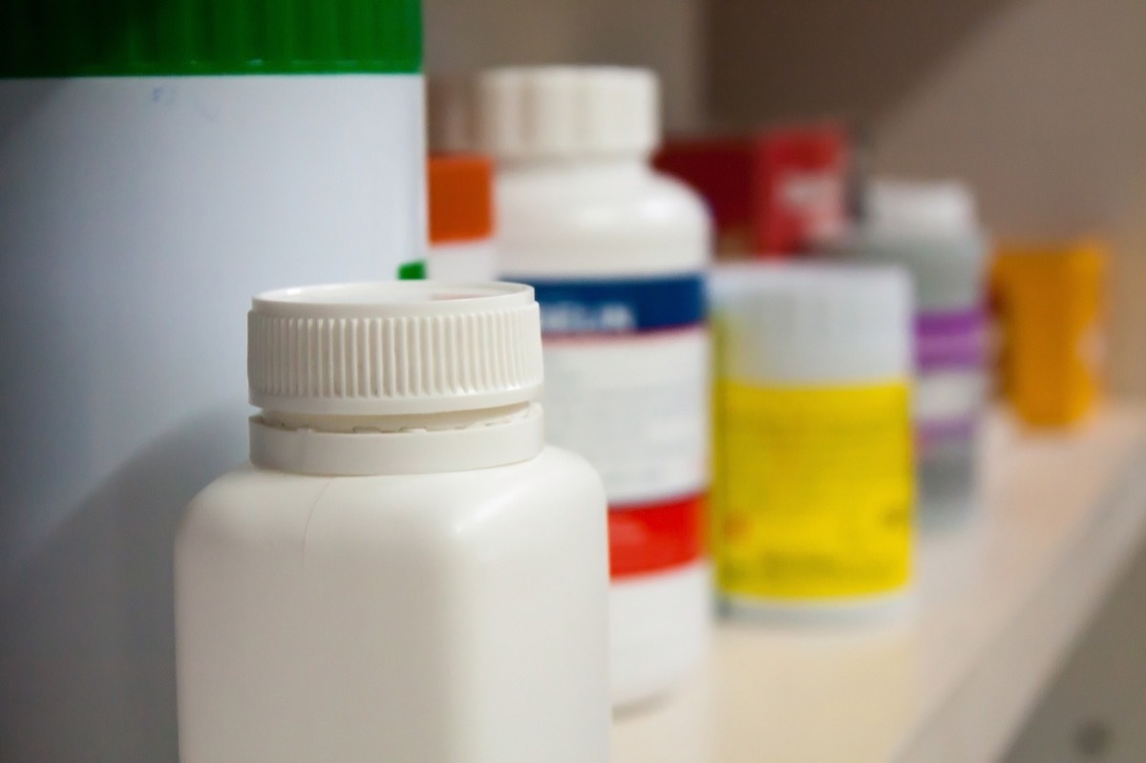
A ruler laid along the orange box at x=1050, y=328 would read about 58 millimetres.
The span of the orange box at x=1050, y=328 from edge to edge is 34 millimetres.
A ruler laid along the bottle with yellow label at x=812, y=439 would read about 75 millimetres.
Measured along its longest side, the bottle with purple label at x=941, y=328 is about 86 millimetres.
